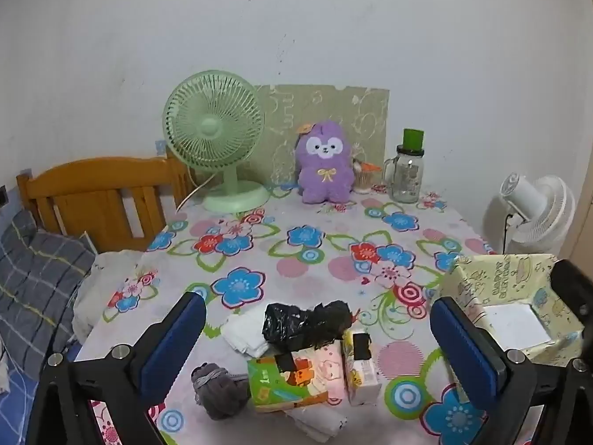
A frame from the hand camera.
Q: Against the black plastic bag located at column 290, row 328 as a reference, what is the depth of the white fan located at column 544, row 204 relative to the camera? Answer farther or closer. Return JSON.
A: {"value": "farther"}
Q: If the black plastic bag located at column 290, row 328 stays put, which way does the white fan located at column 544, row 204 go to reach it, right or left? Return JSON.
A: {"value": "left"}
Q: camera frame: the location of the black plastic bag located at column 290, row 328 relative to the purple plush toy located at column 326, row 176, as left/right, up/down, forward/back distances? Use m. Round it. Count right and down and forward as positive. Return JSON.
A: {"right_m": -0.05, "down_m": 0.20, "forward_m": -0.39}
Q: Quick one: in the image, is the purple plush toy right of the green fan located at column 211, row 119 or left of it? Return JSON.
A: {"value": "right"}
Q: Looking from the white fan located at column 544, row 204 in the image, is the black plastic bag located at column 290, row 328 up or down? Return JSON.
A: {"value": "down"}
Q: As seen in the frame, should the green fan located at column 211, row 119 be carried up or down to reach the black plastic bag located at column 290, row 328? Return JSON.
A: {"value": "down"}
